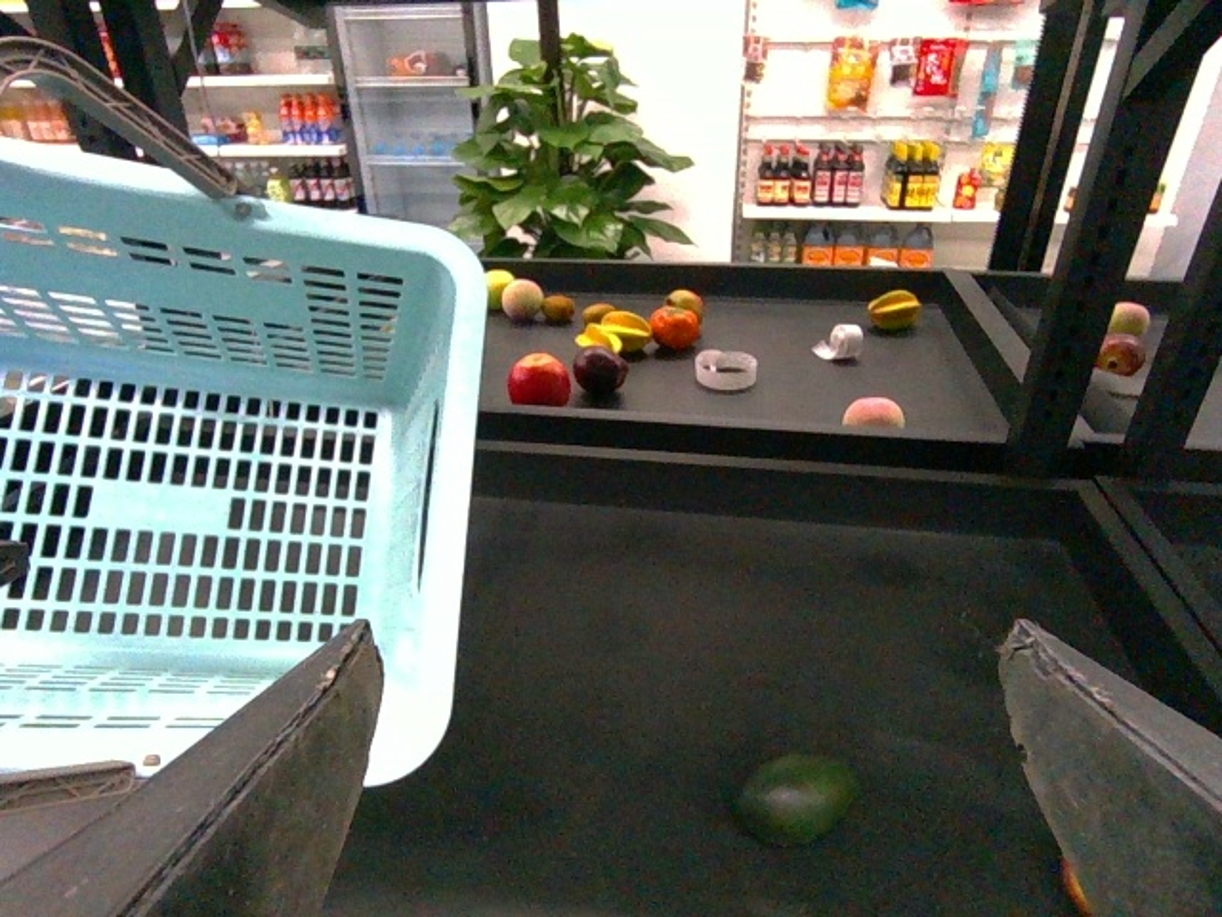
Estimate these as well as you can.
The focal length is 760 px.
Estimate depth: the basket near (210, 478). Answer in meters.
0.528 m.

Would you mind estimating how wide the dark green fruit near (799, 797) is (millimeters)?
That'd be about 79 mm.

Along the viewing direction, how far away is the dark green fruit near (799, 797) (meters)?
Somewhere near 0.533 m.

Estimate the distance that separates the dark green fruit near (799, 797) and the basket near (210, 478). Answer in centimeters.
About 46.9 cm apart.

